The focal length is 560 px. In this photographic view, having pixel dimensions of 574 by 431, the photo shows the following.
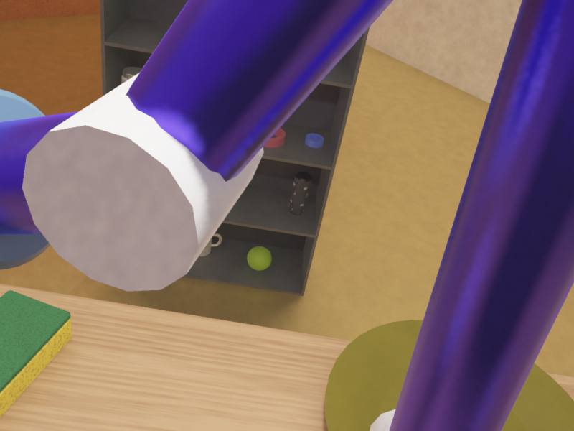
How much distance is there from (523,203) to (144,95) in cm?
10.9

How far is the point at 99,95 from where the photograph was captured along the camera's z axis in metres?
2.779

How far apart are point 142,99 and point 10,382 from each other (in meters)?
0.402

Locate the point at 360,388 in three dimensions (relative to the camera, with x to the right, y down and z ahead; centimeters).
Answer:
(7.0, 16.6, 53.4)

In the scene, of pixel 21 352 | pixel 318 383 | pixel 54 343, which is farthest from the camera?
pixel 318 383

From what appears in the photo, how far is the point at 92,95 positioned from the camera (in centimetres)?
276.7

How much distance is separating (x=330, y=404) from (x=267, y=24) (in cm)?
42.9

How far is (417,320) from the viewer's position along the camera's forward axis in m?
0.607

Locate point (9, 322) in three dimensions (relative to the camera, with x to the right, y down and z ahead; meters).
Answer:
(-0.249, 0.097, 0.503)

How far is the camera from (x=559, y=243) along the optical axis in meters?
0.161

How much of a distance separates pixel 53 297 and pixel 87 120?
48.6 cm

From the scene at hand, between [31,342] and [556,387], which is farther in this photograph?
[556,387]

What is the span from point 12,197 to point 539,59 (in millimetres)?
161

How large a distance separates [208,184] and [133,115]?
0.027 m

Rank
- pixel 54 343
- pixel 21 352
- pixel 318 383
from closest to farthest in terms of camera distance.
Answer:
pixel 21 352 → pixel 54 343 → pixel 318 383

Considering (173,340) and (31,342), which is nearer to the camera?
(31,342)

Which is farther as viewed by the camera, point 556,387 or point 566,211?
point 556,387

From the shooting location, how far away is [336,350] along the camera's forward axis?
0.585 metres

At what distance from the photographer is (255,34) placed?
13.4 cm

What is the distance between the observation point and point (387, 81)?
3.603 m

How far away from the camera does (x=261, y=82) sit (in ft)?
0.463

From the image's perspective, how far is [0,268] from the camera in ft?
0.687

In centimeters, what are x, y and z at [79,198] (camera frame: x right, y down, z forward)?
(-5.8, -0.5, 15.6)
